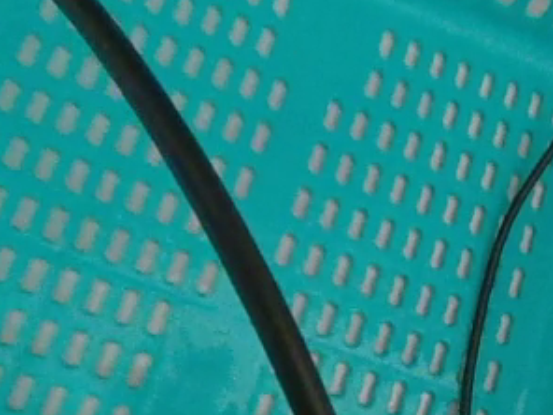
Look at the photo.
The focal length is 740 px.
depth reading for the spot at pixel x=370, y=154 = 23 cm
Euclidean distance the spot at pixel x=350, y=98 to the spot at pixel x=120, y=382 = 11 cm
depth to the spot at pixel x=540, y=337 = 22 cm
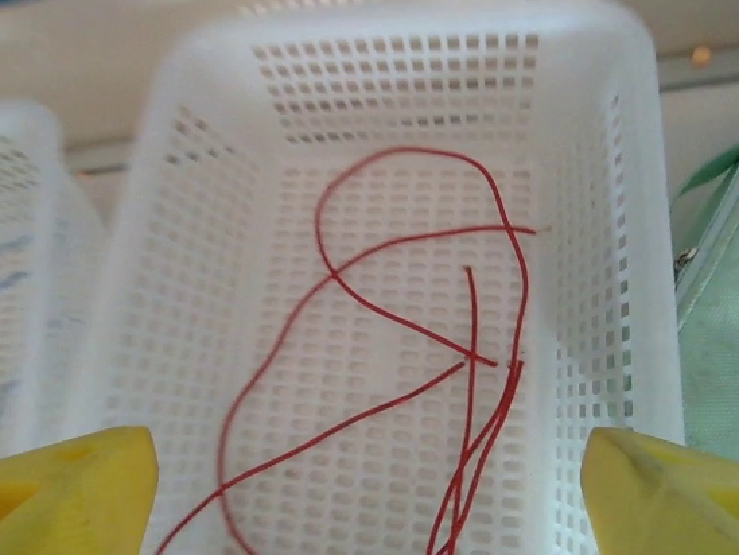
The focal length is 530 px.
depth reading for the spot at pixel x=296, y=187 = 37 cm
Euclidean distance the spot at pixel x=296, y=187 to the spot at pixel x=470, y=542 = 25 cm
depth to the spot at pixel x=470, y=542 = 29 cm
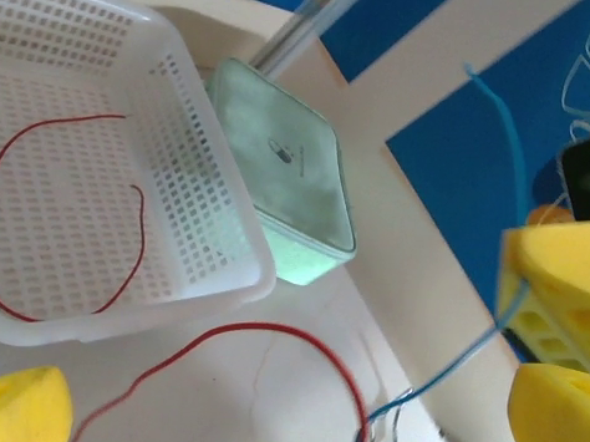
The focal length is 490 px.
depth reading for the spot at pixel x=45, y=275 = 40 cm
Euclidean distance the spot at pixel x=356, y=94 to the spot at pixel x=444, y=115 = 15 cm
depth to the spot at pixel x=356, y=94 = 78 cm
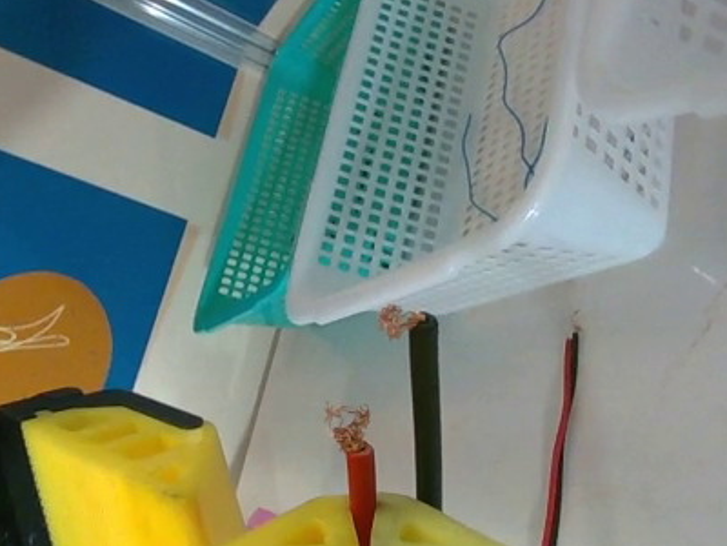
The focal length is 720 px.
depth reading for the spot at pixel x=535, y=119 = 47 cm
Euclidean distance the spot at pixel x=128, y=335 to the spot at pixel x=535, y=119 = 51 cm
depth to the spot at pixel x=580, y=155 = 27 cm
